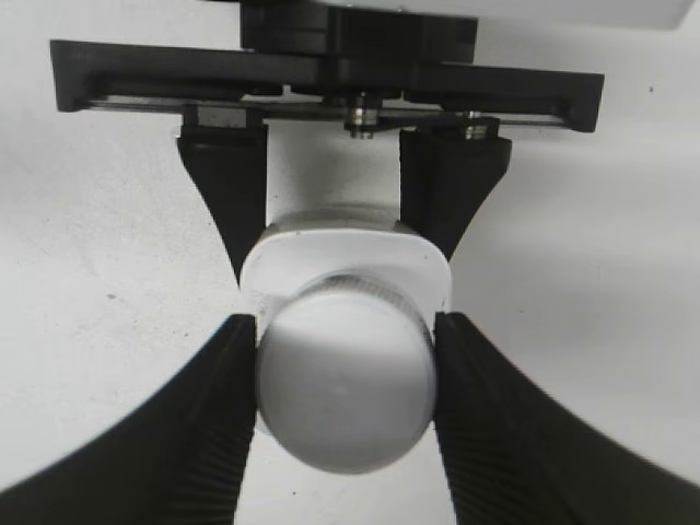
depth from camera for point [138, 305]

24.7 cm.

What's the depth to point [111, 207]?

Close to 24.6 cm.

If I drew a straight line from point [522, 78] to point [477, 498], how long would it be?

~11.7 cm

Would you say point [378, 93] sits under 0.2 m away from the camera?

Yes

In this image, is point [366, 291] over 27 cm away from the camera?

No

